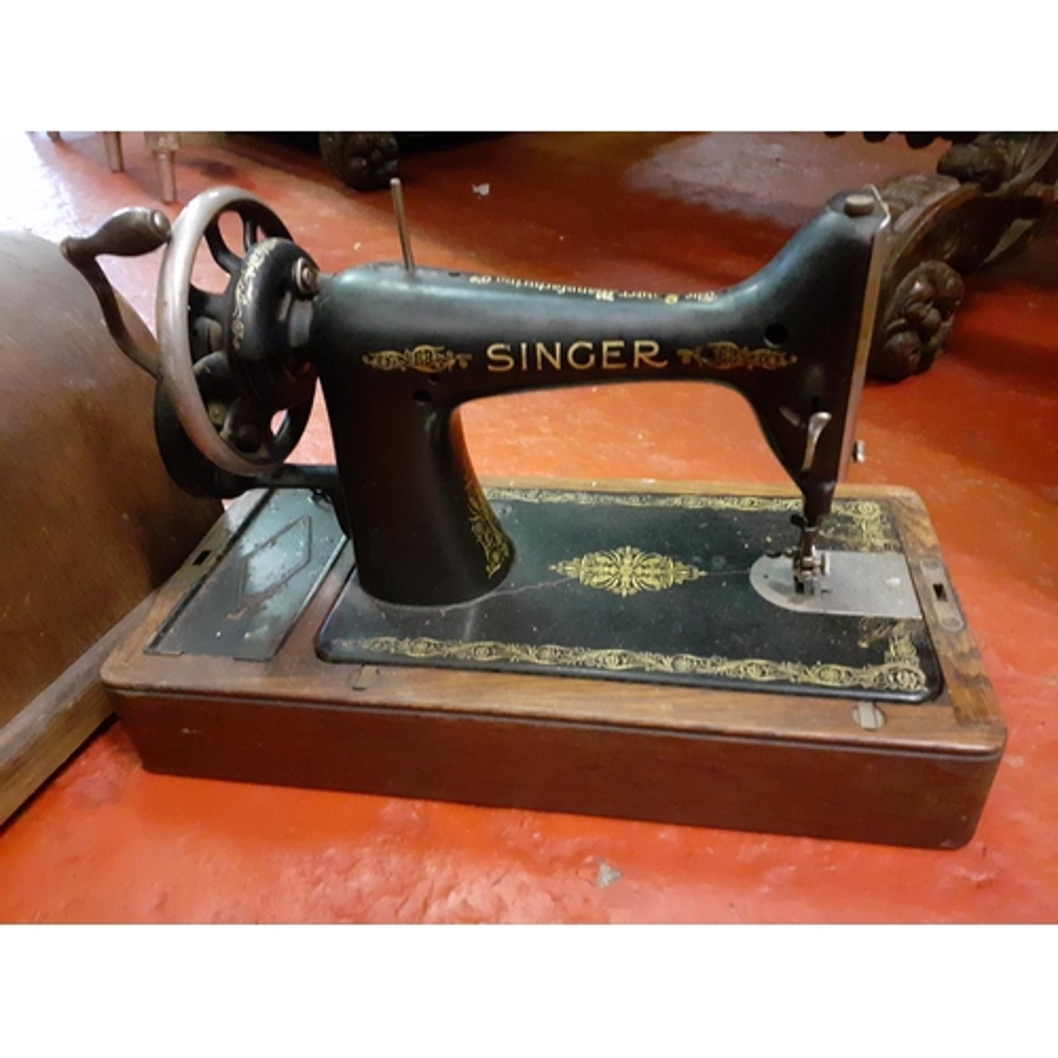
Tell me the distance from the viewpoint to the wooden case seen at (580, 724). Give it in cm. 74.8
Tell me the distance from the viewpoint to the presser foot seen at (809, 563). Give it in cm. 78.0
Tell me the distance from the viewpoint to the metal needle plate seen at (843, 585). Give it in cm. 79.1
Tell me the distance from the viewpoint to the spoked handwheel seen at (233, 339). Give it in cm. 72.0
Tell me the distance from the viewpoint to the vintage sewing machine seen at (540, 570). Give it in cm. 82.0
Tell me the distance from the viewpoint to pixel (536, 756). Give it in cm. 77.1
